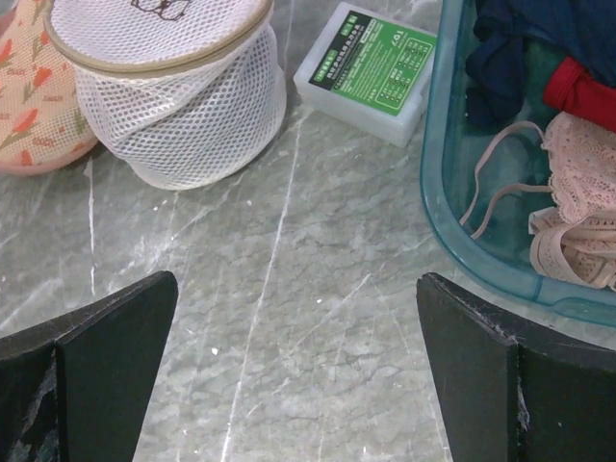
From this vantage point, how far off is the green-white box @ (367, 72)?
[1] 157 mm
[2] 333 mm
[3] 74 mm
2
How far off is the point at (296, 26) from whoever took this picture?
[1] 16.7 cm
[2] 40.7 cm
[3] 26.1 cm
2
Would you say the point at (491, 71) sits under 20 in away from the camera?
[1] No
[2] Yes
2
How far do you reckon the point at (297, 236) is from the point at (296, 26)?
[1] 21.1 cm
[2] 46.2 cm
1
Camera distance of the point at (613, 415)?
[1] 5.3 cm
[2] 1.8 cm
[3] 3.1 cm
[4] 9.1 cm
1
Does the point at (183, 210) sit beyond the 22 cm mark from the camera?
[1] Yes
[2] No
1
